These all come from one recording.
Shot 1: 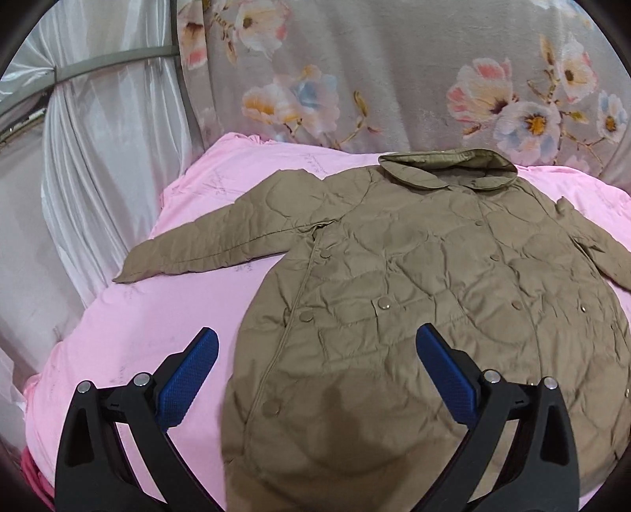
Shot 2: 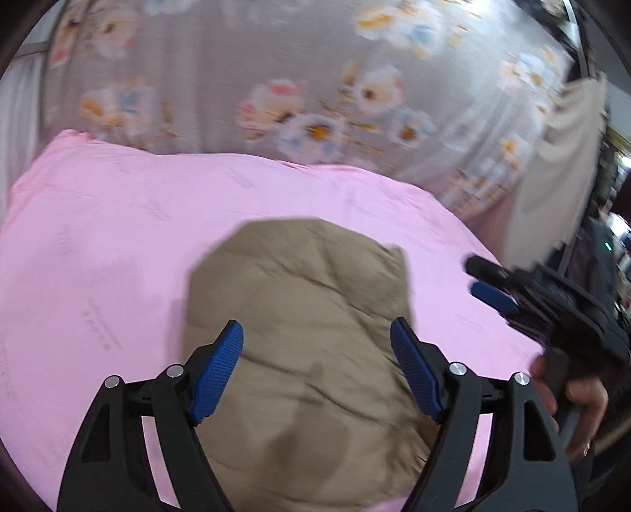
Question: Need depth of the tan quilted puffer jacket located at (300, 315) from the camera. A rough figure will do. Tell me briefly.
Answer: 20 cm.

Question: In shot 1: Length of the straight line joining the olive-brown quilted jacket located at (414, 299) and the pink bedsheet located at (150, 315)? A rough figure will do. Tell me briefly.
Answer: Roughly 33 cm.

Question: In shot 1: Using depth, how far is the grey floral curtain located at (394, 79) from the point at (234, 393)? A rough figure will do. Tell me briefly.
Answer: Somewhere around 61 cm.

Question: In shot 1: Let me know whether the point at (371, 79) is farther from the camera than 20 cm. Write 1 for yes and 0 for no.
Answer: 1

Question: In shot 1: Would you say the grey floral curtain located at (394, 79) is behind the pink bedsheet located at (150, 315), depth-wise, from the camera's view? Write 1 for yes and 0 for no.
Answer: 1

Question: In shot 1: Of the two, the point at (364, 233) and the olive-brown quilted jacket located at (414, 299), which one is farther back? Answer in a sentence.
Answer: I'd go with the point at (364, 233).

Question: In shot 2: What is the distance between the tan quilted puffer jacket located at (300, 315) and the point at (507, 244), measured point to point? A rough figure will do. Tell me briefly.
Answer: Roughly 111 cm in a straight line.

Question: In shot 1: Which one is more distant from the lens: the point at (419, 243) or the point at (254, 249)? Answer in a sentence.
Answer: The point at (254, 249) is deeper.

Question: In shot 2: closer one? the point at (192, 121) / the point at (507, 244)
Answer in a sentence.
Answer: The point at (192, 121) is nearer.

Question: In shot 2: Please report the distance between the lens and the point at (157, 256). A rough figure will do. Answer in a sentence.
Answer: Its depth is about 35 cm.

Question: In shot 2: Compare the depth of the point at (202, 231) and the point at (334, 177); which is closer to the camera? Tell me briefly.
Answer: Going with the point at (202, 231).

